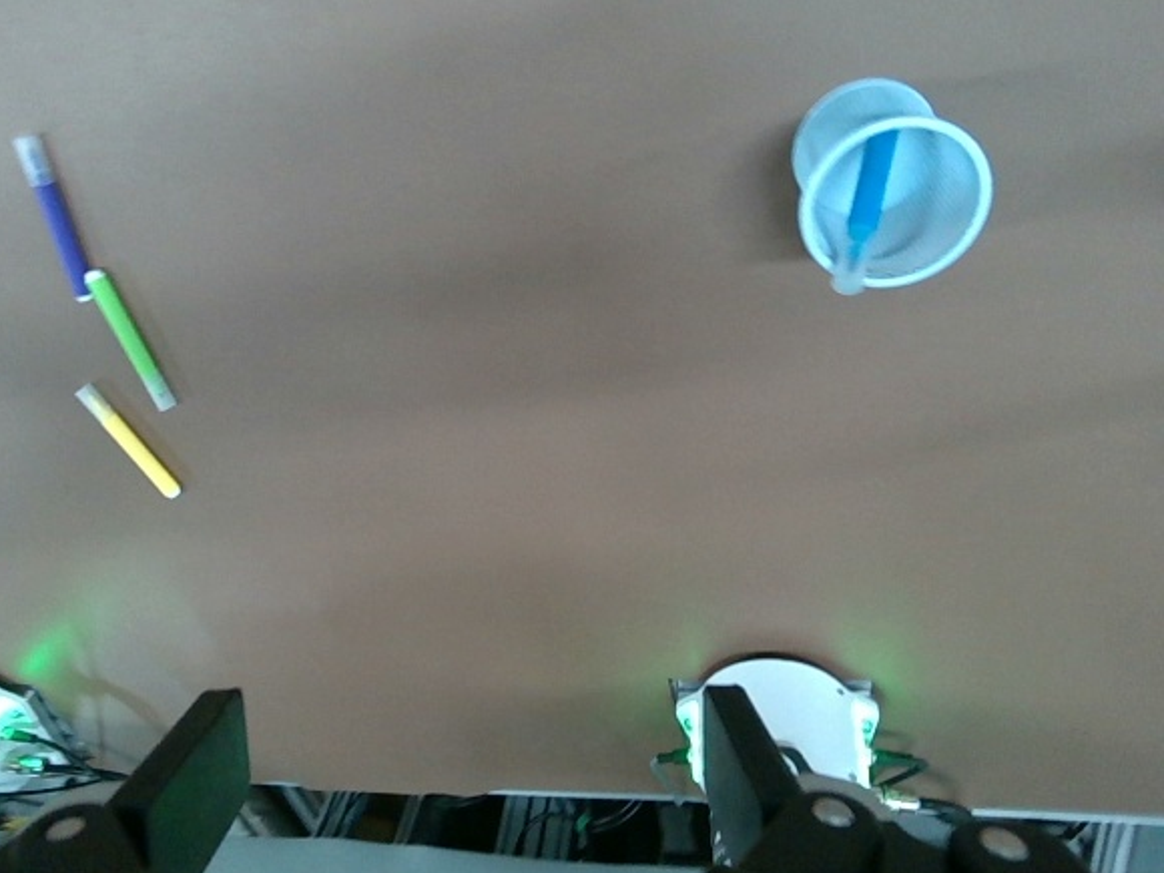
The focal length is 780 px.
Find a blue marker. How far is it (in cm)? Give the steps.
Position in the image: (29, 147)
Edge pixels: (25, 137), (88, 300)
Apparent span = sqrt((88 - 25)**2 + (300 - 137)**2) = 175 px
True span ~ 12.8 cm
Depth = focal length * true span / apparent span = 780 * 12.8 / 175 = 57.1 cm
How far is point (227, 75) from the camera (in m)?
0.52
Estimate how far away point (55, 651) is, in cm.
97.5
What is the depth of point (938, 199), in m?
0.44
